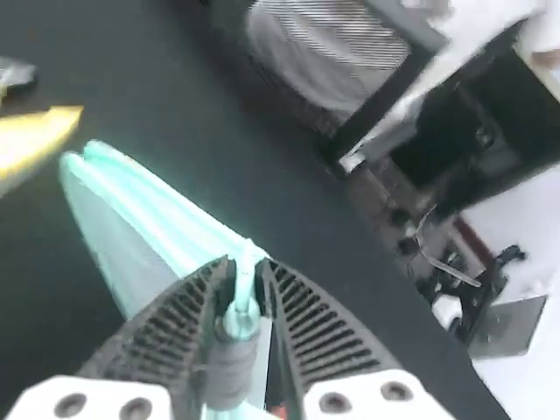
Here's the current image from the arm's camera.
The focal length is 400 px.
Could you estimate how far the surface at (535, 210) is from the camera?
1.59 m.
What is the distance between the camera and the surface at (140, 130)?
0.41 m.
Need depth of the surface at (395, 199) from the camera.
1.66 m.
